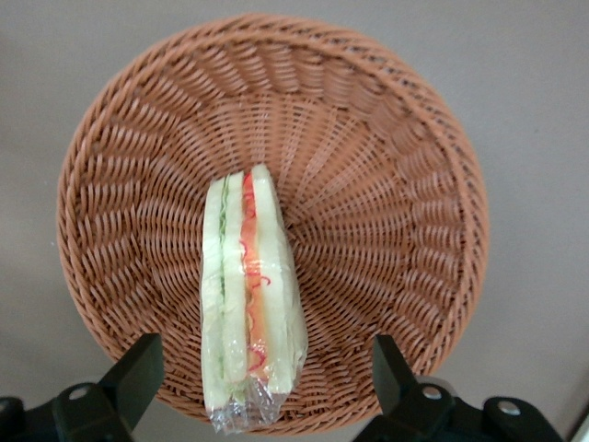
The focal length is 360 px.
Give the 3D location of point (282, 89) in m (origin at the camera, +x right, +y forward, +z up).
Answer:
(-0.011, 0.256, 0.098)

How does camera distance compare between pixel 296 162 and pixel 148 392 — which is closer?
pixel 148 392

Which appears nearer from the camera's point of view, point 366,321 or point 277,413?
point 277,413

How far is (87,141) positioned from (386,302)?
24.6 centimetres

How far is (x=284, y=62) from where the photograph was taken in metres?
0.230

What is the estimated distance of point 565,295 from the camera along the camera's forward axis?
0.293 m

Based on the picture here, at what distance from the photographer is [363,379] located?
27.5 cm

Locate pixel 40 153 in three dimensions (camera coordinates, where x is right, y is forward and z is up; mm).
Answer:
(-211, 292, 60)

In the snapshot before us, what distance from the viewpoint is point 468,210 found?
0.725 feet

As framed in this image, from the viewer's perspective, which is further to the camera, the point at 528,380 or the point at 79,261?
the point at 528,380

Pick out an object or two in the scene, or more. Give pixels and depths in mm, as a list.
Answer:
- basket (386, 137): 256 mm

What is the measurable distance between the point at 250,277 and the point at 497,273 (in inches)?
8.20

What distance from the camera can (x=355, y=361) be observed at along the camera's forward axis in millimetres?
286

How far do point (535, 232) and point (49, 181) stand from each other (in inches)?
15.75

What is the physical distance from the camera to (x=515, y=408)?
0.307 ft

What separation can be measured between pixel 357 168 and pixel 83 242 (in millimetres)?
206

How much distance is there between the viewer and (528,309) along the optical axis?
0.297 meters

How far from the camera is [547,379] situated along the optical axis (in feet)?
1.018
